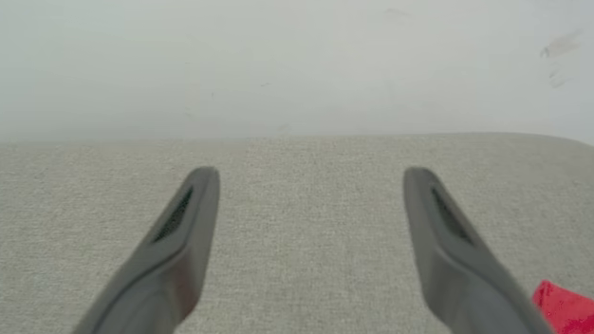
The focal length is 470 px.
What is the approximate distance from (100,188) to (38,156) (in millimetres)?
107

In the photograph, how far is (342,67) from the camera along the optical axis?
59.4 centimetres

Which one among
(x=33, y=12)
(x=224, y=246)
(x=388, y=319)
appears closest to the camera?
(x=388, y=319)

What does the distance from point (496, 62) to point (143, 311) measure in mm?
600

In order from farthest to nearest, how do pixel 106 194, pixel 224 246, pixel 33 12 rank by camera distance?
pixel 33 12 → pixel 106 194 → pixel 224 246

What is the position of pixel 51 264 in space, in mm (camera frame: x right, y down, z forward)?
(-164, 65, 313)

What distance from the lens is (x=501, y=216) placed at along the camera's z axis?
0.340m

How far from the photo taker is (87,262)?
0.312 meters

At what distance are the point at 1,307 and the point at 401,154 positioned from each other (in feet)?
1.053

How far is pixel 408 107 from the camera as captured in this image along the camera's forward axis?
621 millimetres

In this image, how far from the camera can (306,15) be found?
55.9 cm

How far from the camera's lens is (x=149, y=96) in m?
0.626

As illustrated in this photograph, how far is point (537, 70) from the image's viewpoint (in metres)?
0.584

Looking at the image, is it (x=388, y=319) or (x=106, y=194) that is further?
(x=106, y=194)

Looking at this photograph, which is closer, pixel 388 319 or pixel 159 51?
pixel 388 319

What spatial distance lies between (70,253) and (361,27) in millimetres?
411

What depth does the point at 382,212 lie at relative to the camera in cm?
34.5

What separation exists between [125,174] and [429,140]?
281mm

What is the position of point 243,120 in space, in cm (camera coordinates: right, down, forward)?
(-7.4, -6.5, 64.2)

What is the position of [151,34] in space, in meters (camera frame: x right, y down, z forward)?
(-0.183, -0.167, 0.578)

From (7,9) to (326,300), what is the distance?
54.9cm

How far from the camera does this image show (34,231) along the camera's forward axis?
340 millimetres

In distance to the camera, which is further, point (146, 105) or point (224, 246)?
point (146, 105)
